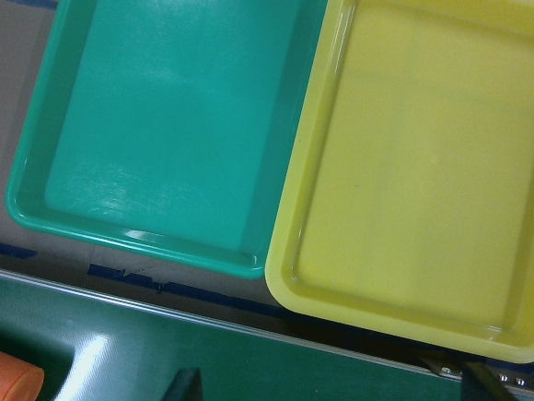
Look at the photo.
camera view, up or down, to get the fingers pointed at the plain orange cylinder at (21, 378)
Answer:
Shift down.
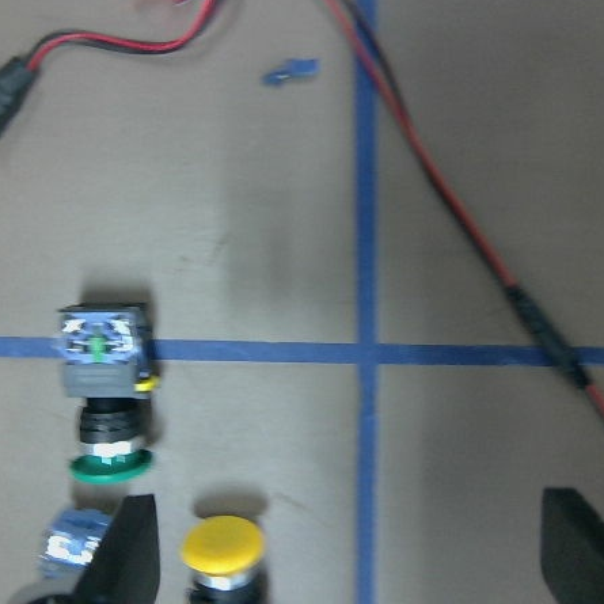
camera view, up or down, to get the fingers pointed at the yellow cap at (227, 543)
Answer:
Shift down.
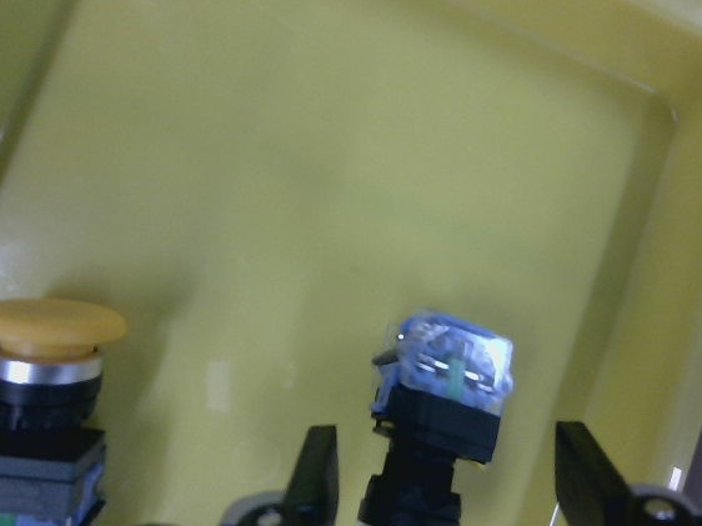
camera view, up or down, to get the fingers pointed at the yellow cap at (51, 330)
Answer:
Shift up.
